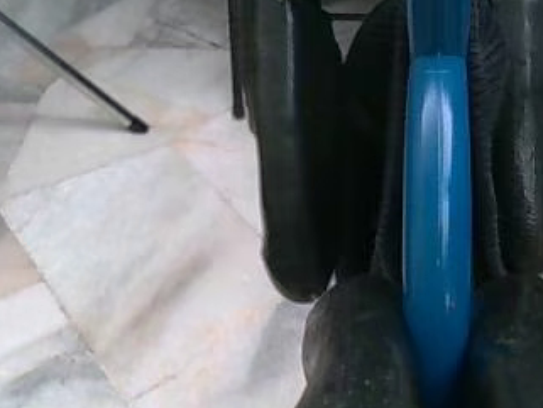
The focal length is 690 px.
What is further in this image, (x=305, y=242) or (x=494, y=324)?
(x=305, y=242)

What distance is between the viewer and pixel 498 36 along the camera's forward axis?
110 millimetres

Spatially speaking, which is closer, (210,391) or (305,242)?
(305,242)

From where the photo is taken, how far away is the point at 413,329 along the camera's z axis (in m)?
0.080

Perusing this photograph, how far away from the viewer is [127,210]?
1.237 metres

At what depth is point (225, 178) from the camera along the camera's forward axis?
1.249m

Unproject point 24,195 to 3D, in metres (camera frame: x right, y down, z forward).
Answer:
(-0.431, -0.009, 1.310)

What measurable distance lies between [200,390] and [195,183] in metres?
0.412

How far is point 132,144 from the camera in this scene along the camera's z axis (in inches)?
53.34

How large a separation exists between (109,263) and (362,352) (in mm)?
1125

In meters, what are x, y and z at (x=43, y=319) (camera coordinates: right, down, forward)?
(-0.347, 0.181, 1.108)

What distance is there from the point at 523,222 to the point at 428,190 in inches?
0.90

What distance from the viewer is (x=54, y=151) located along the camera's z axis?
1381 millimetres

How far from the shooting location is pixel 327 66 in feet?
0.411

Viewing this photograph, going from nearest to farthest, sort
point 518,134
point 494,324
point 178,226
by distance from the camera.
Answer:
point 494,324 < point 518,134 < point 178,226

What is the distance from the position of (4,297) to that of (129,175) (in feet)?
0.977

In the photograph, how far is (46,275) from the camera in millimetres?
1169

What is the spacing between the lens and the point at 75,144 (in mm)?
1383

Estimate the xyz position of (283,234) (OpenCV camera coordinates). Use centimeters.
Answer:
(0.2, 0.5, 11.6)

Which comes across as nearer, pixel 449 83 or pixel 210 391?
pixel 449 83

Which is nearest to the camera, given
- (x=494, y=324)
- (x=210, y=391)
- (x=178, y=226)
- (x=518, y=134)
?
(x=494, y=324)

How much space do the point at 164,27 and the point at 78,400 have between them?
89.9 cm

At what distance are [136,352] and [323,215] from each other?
3.164 feet
